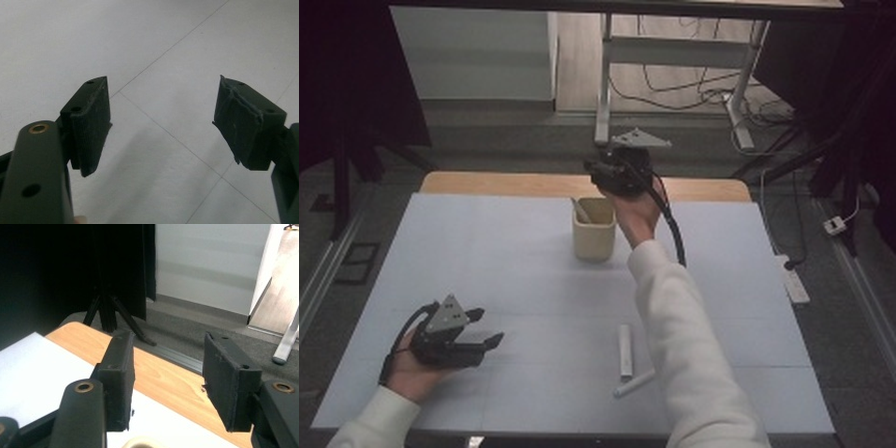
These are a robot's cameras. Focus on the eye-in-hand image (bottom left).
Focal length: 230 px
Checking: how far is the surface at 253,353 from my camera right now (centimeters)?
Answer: I'd estimate 135.7 cm.
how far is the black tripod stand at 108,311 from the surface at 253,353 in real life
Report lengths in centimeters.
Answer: Close to 93.9 cm.
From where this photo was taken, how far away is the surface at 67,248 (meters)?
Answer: Estimated at 1.061 m.
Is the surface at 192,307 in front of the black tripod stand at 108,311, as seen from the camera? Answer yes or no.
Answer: No
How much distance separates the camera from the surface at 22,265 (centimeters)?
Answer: Maybe 87.2 cm.
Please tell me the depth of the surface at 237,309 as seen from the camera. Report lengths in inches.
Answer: Roughly 62.1 in from the viewpoint.
